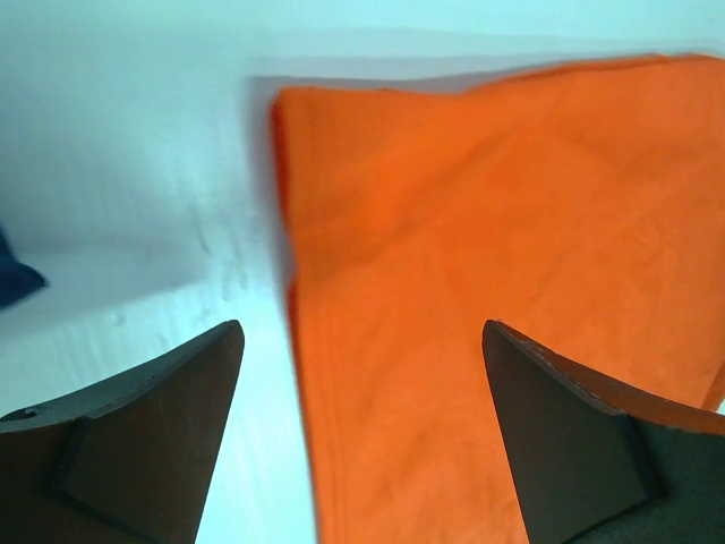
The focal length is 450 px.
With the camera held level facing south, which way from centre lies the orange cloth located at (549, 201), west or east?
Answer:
west
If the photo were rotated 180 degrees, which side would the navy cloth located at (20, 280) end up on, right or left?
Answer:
right
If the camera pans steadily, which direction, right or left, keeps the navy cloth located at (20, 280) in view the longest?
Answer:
left
